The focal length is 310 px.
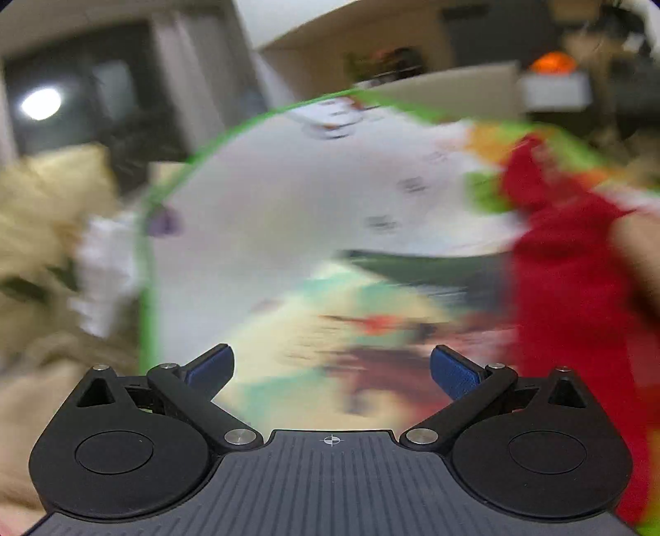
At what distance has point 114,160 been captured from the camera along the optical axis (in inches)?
68.03

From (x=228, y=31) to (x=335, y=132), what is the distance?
8.791 feet

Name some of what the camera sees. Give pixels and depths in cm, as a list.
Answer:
- colourful picture sheet [342,330]: 27.7 cm
- white play mat [264,214]: 38.2 cm
- red garment [569,288]: 20.8 cm

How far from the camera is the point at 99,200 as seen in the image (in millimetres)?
561

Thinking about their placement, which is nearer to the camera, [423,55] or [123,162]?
[423,55]

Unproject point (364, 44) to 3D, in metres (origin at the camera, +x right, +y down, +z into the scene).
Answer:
(0.225, -1.529, 1.648)

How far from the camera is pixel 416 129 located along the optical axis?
0.596m

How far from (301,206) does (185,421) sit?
35.6cm

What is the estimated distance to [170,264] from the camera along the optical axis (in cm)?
33.9

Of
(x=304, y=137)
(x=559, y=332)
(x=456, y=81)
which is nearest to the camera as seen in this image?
(x=559, y=332)

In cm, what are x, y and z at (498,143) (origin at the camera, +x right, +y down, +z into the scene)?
(40.8, -31.5, 62.3)

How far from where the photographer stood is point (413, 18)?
137.1cm

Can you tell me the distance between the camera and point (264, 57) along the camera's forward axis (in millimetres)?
1659

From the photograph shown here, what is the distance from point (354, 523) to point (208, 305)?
0.312 m

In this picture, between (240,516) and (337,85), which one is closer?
(240,516)

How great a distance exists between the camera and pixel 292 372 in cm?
24.0

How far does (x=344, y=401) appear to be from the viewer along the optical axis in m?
0.213

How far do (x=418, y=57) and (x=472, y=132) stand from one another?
133.3 cm
